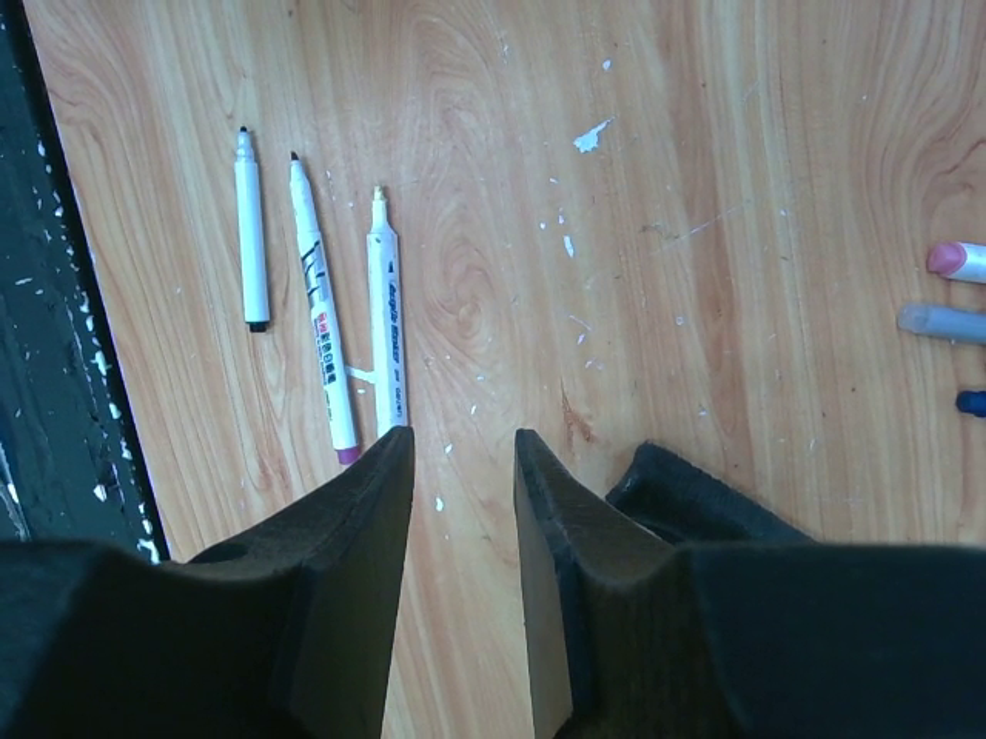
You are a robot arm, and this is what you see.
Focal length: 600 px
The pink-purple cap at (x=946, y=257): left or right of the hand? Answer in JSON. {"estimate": "right"}
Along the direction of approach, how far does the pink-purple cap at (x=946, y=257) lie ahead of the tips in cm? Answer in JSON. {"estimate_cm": 9}
